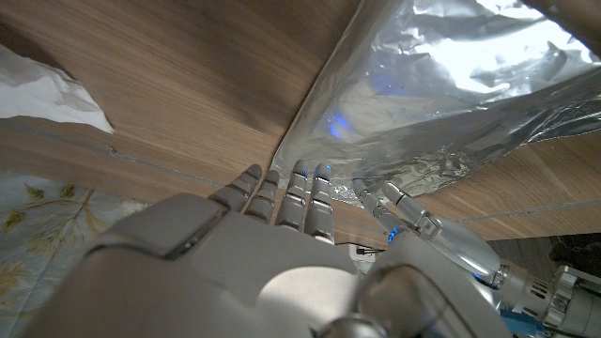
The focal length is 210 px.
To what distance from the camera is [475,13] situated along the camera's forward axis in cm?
11.6

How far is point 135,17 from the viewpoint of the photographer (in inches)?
5.46

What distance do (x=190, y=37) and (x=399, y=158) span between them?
0.225 m

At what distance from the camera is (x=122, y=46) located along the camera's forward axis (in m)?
0.158

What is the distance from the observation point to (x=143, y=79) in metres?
0.184

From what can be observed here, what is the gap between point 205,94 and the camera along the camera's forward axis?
0.193 metres

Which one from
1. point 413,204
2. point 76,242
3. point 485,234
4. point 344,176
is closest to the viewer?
point 413,204

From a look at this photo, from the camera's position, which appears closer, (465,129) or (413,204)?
(465,129)

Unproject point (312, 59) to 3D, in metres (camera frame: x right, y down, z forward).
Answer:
(0.006, -0.079, 0.154)

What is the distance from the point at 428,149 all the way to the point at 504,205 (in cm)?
25.4

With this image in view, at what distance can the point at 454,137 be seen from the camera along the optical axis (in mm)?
202

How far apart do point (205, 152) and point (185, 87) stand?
4.42 inches

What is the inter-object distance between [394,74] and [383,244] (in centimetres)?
69.2

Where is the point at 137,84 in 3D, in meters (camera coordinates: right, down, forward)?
(-0.152, -0.077, 0.190)

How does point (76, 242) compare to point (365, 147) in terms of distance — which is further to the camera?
point (76, 242)

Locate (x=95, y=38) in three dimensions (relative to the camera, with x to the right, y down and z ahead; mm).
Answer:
(-155, -94, 155)

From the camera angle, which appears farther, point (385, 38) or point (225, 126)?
point (225, 126)

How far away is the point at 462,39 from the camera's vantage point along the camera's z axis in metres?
0.128

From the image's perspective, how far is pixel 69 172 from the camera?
0.398 meters

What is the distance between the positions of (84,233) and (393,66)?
0.648 meters

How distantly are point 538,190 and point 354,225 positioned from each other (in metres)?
0.341

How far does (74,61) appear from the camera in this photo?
174mm

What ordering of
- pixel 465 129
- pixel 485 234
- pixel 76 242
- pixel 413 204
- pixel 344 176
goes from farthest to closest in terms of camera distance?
pixel 485 234 → pixel 76 242 → pixel 344 176 → pixel 413 204 → pixel 465 129
